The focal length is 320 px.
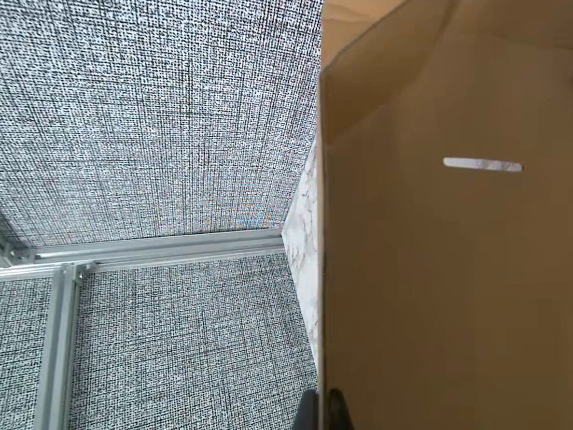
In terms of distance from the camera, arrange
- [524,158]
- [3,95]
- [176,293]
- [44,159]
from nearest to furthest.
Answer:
[524,158], [3,95], [44,159], [176,293]

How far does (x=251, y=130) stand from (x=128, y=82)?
0.172 meters

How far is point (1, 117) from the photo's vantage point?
0.425 meters

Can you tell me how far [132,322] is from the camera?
602 millimetres

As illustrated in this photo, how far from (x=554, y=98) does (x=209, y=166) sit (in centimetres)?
48.9

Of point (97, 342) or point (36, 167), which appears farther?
point (97, 342)

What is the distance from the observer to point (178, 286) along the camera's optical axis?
2.152ft

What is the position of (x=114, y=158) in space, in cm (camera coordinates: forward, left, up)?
(50.8, 24.9, 7.6)

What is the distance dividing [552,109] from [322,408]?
0.173 metres

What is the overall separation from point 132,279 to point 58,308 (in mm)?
115

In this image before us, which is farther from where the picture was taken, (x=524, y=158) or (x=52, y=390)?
(x=52, y=390)

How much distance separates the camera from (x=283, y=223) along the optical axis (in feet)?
2.359

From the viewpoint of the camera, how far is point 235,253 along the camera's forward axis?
0.713m

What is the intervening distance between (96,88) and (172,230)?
29.7 centimetres

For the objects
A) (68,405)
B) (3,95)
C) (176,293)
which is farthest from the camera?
(176,293)

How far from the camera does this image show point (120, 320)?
0.600 metres

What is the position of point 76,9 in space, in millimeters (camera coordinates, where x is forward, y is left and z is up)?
(361, 211, 195)

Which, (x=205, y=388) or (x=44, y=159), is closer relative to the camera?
(x=44, y=159)

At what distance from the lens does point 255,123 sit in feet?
1.689

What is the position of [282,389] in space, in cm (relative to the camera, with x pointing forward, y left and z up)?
(58.3, 0.4, -29.5)

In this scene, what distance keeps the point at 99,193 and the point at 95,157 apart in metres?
0.074

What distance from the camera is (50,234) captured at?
1.935 feet

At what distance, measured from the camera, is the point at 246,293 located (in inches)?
26.58
